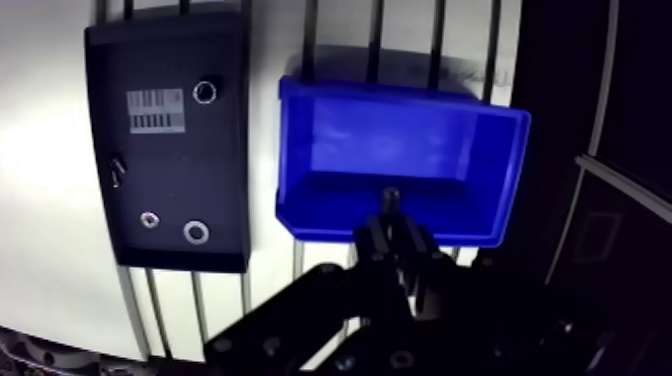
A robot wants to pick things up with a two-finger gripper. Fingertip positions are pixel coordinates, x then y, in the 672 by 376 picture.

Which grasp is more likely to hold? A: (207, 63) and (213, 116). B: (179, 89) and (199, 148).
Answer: A

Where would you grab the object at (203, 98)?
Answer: [[196, 69], [220, 111]]

